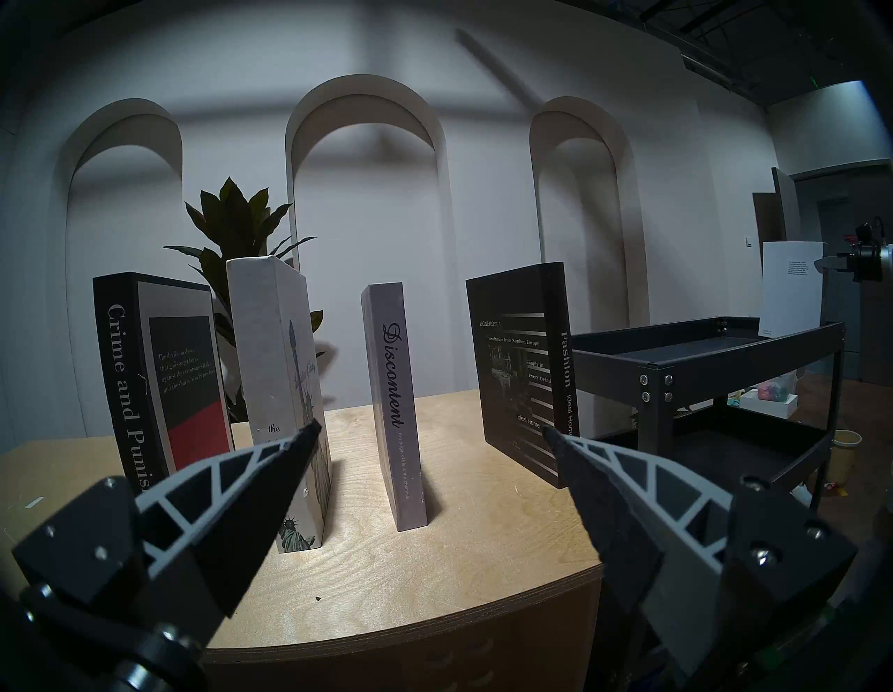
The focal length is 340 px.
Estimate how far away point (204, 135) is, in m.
1.375
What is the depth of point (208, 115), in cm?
136.9
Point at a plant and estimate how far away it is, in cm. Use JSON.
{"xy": [240, 224], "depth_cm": 120.4}
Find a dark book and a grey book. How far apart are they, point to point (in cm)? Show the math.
Dark book: at (519, 306), depth ≈ 38.3 cm
Grey book: at (382, 299), depth ≈ 29.8 cm
Difference in the image plane ≈ 14.1 cm
Depth difference = 38.3 - 29.8 = 8.5 cm
Distance = √(difference in the image plane² + depth difference²) = √(14.1² + 8.5²) = 16.5 cm
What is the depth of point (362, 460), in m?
0.494
